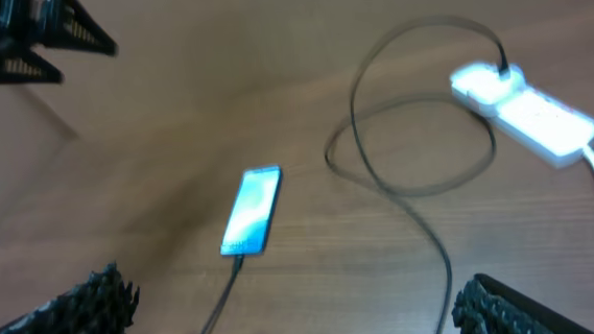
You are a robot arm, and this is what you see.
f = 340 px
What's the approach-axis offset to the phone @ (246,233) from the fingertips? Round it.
35 cm
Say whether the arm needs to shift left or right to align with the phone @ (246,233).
Left
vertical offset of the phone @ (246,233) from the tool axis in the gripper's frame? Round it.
Down 23 cm
